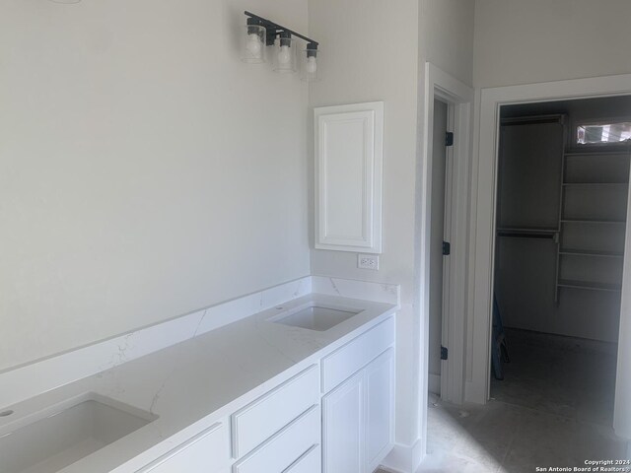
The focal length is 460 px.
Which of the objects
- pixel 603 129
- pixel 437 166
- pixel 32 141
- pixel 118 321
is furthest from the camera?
pixel 603 129

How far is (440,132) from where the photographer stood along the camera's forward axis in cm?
320

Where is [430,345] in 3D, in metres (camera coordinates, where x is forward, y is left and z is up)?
(3.39, -0.85, -0.80)

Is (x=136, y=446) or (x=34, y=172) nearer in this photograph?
(x=136, y=446)

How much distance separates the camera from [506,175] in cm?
481

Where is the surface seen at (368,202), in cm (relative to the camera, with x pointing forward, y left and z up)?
(246, -28, 18)

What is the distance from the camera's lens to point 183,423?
1.28 metres

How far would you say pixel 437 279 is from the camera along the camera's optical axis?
328cm

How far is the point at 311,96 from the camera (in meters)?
2.64

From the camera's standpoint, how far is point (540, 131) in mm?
4590

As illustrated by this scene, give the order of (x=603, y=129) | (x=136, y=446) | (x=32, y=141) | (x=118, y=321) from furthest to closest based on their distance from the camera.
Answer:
(x=603, y=129) → (x=118, y=321) → (x=32, y=141) → (x=136, y=446)

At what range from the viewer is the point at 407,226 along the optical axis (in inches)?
94.3

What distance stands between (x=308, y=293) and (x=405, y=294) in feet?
1.95

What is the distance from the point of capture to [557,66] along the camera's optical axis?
2863 mm

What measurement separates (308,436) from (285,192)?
127cm

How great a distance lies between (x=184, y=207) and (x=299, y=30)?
1.29 metres

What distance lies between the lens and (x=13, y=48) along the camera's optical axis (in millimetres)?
1338

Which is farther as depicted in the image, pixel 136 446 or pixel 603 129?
pixel 603 129

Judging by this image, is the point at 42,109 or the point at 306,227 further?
the point at 306,227

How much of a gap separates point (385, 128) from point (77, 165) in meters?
1.49

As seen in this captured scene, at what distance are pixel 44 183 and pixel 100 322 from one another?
0.51 metres

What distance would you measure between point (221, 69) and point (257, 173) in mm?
524

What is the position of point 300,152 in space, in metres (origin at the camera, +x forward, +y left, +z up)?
(2.64, 0.09, 0.48)
